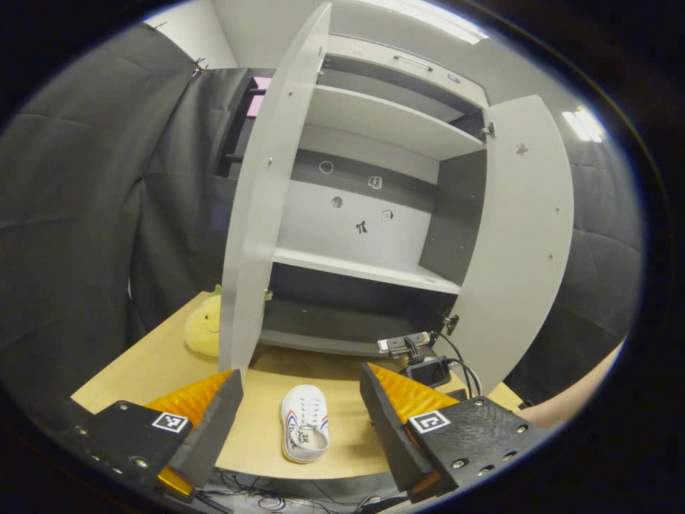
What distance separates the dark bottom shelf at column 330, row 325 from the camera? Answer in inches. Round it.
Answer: Its depth is about 23 in.
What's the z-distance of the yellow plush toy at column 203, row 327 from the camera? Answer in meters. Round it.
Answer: Depth: 0.44 m.
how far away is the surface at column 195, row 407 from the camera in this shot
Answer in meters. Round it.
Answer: 0.07 m from the camera.
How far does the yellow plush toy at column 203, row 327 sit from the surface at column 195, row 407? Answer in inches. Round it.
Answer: Somewhere around 18 in.
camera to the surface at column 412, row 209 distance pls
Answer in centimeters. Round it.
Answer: Roughly 73 cm from the viewpoint.
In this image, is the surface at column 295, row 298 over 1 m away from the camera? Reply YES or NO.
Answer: NO
